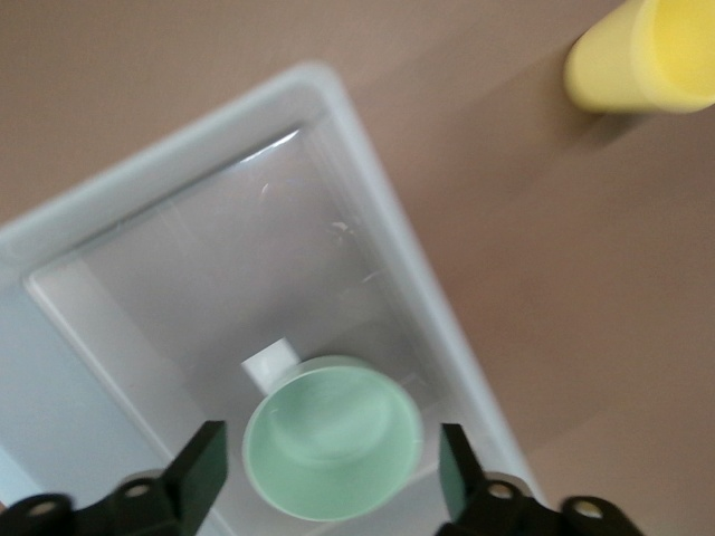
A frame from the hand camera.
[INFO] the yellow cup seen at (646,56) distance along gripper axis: 9 cm.
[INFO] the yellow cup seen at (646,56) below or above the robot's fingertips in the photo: Above.
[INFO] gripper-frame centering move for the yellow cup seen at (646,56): Right by 17 cm, then up by 17 cm.
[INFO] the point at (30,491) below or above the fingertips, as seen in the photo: Below.
